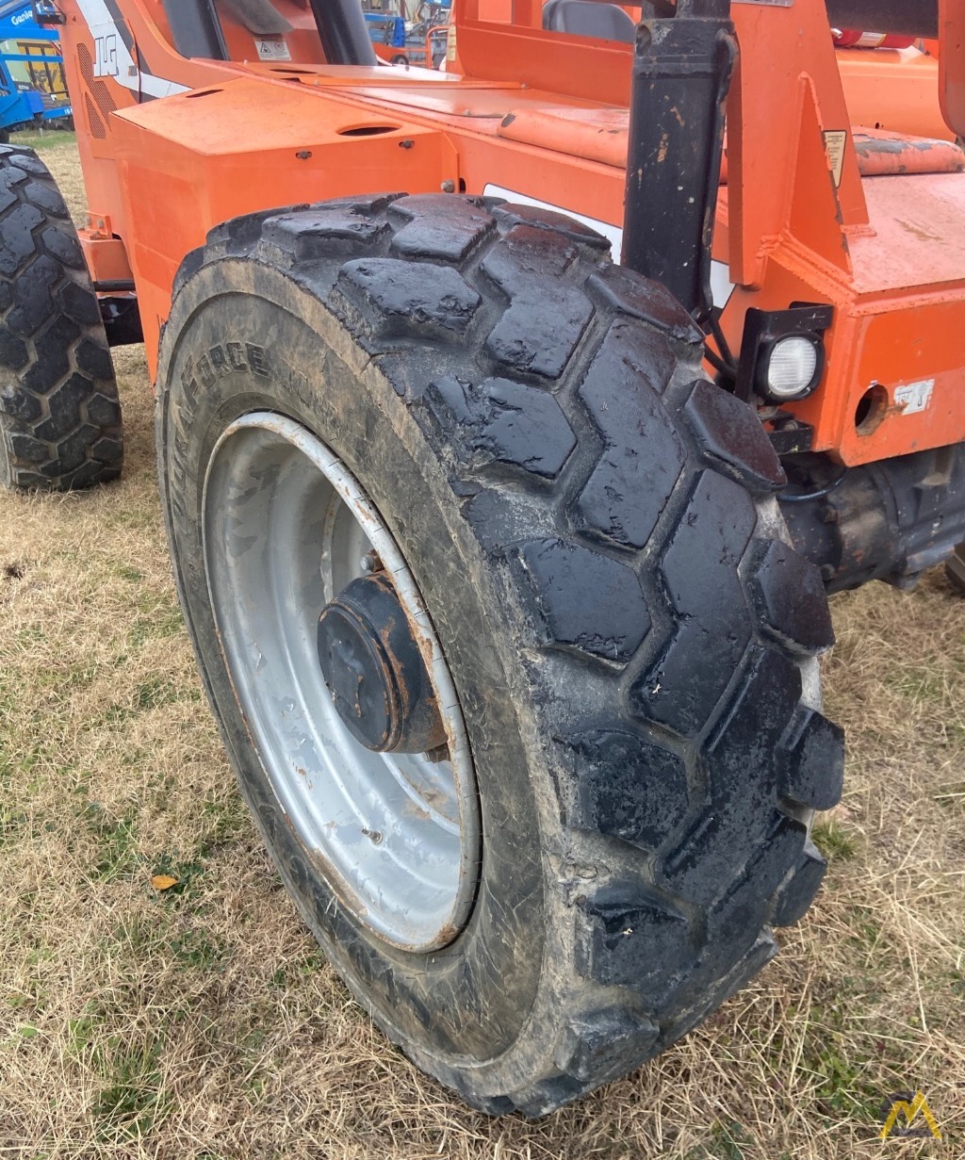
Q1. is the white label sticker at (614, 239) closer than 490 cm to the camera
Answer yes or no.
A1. Yes.

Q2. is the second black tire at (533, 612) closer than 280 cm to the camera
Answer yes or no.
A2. Yes.

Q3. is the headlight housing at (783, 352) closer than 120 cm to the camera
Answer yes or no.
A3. No.

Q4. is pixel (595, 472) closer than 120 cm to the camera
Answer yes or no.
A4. No.

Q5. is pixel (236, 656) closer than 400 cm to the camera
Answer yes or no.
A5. Yes.

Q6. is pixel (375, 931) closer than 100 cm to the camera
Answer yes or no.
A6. No.

